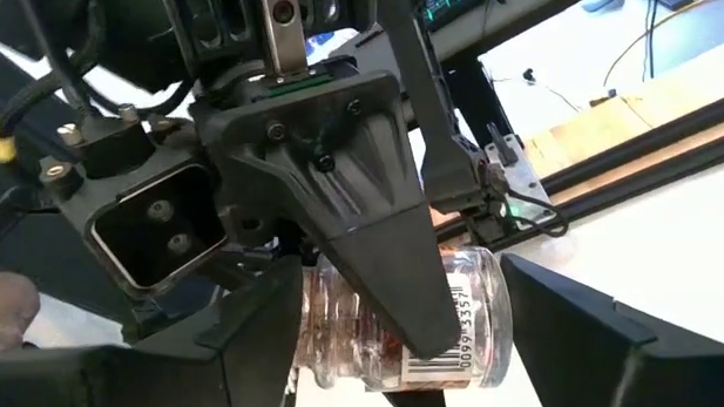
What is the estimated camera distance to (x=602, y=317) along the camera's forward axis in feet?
0.222

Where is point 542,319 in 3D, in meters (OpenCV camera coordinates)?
(0.040, 0.026, 0.083)

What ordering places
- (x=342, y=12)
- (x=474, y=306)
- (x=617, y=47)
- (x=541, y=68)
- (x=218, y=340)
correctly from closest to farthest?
(x=218, y=340) → (x=474, y=306) → (x=342, y=12) → (x=617, y=47) → (x=541, y=68)

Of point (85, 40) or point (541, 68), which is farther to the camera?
point (541, 68)

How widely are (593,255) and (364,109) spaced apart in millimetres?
451

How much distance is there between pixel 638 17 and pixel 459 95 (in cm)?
189.9

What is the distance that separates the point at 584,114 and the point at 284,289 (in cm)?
65.1

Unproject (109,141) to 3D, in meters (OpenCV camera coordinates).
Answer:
(-0.091, -0.023, 0.139)

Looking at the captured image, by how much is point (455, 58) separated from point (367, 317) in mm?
692

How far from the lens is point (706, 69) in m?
0.517

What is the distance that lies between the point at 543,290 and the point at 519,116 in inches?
84.60

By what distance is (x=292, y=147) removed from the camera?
0.378 ft

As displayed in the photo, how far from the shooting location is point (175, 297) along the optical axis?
29.31 inches

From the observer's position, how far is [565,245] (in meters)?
0.487

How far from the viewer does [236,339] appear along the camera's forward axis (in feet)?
0.208

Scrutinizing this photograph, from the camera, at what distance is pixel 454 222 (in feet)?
1.950

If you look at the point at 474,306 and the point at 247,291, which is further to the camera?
the point at 474,306

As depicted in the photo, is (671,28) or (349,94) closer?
(349,94)

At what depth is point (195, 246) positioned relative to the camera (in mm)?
153

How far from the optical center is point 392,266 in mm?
100

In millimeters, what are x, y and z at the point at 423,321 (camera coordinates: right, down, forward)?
(15, 30, 95)

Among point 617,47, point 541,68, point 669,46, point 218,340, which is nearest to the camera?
point 218,340

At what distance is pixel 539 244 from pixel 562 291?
1.556ft
